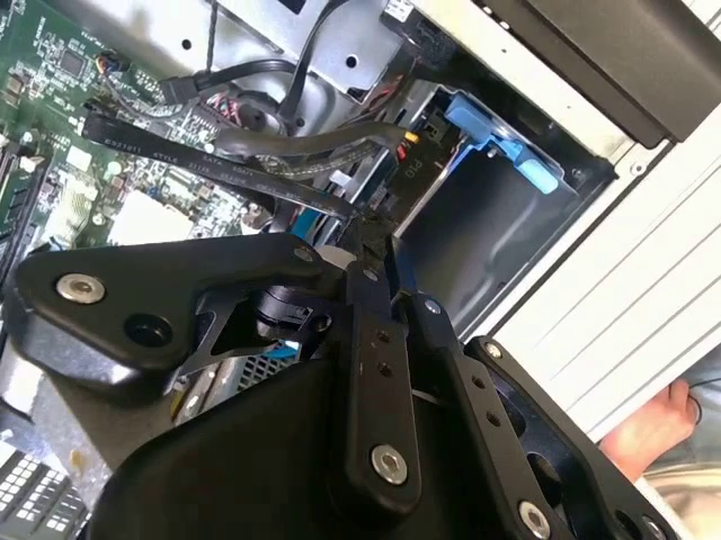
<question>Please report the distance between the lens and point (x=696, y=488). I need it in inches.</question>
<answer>Approximately 23.8 inches.</answer>
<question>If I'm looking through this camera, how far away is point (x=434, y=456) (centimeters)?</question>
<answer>Approximately 7.8 centimeters.</answer>
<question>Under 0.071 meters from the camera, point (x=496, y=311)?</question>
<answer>No.</answer>
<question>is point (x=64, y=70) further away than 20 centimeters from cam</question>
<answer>Yes.</answer>
